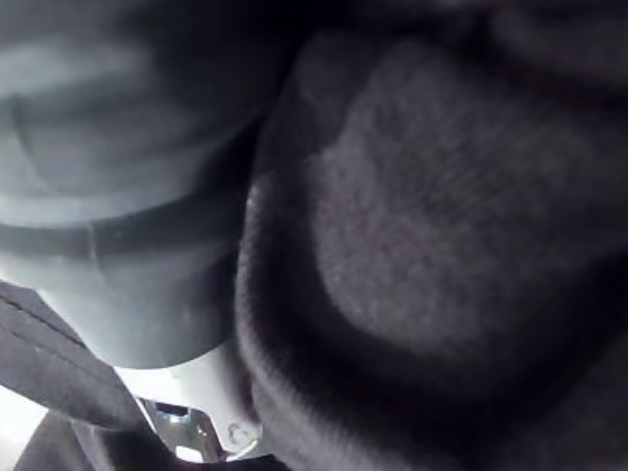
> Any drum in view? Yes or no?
No
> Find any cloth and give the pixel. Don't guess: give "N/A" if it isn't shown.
(483, 234)
